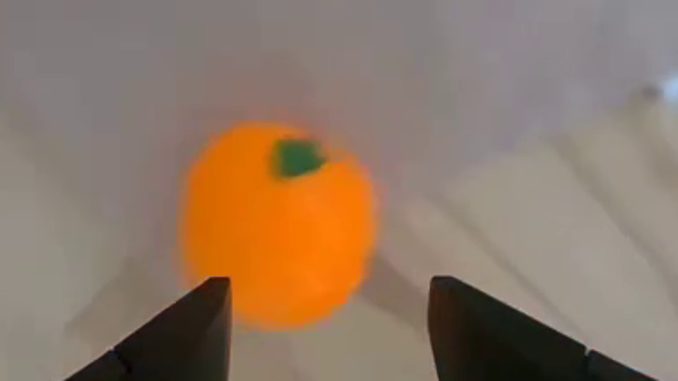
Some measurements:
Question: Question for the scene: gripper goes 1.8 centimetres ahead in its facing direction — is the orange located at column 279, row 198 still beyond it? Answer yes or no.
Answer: yes

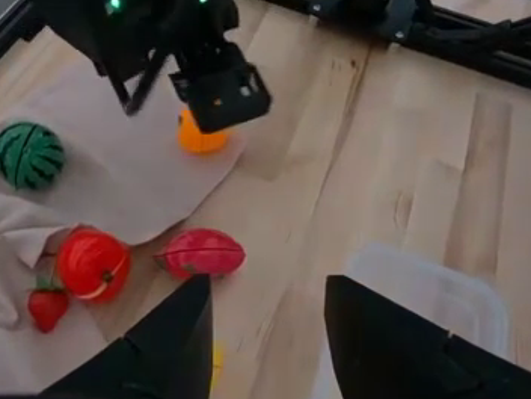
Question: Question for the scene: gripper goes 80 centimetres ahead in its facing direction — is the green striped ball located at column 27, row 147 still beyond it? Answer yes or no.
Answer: no

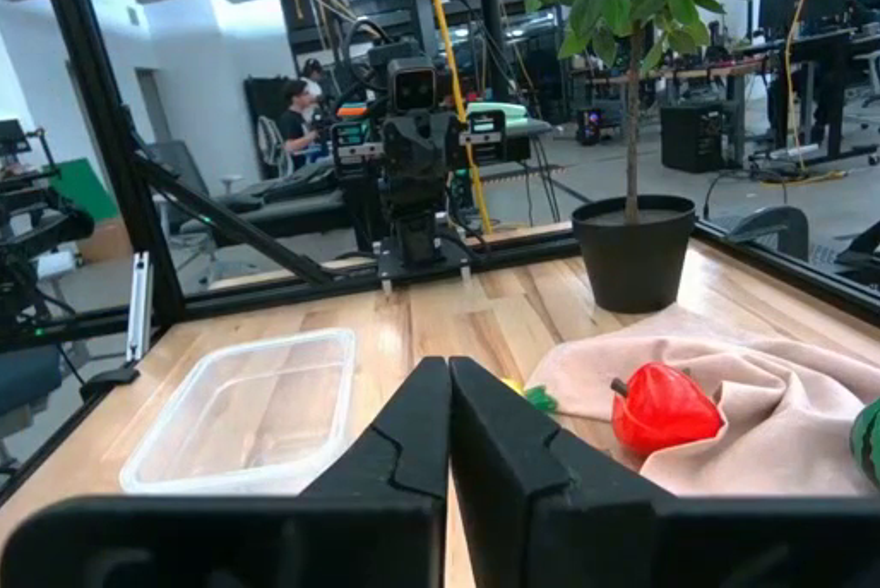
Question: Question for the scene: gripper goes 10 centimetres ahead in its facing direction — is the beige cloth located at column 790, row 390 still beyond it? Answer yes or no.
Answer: yes

